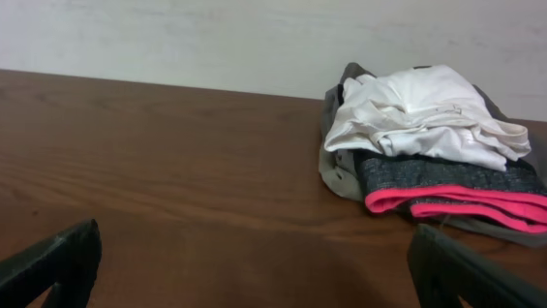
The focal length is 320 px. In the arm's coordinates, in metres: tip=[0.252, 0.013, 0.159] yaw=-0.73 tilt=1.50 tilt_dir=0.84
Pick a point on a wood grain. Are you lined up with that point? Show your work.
Wood grain: at (183, 163)
Going straight down, the gripper lands: below the picture
Gap right in the picture ≈ -0.094 m
Gap up in the picture ≈ 0.277 m
Picture right, in the arm's axes = (cos(yaw), sin(yaw)) = (cos(-0.73), sin(-0.73)) = (0.745, -0.667)
Picture up, in the arm's axes = (-sin(yaw), cos(yaw)) = (0.667, 0.745)
Move = gap right × picture right + gap up × picture up = -0.094 × (0.745, -0.667) + 0.277 × (0.667, 0.745) = (0.115, 0.269) m
Target = tip + move = (0.252, 0.013) + (0.115, 0.269) = (0.367, 0.282) m
Length of the move = √(0.115² + 0.269²) = 0.293 m
Lined up (within 0.02 m)? 0.293 ≥ 0.02, so no
